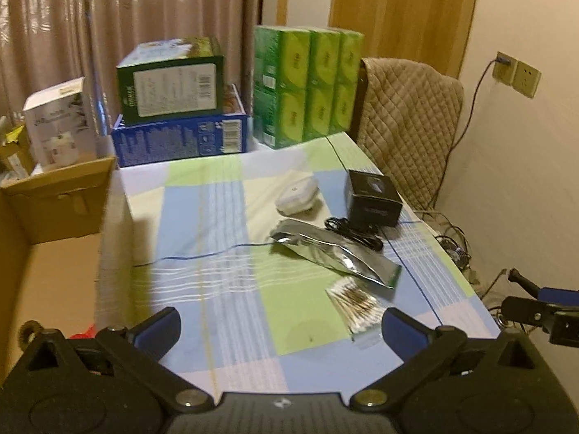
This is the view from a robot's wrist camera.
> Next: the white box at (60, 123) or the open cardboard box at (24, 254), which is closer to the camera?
open cardboard box
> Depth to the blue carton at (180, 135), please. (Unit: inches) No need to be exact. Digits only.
22
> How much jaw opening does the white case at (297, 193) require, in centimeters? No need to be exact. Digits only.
8
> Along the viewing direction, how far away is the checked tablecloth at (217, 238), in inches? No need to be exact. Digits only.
18
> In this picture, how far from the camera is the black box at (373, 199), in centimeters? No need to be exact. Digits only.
43
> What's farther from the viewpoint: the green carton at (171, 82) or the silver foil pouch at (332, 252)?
green carton
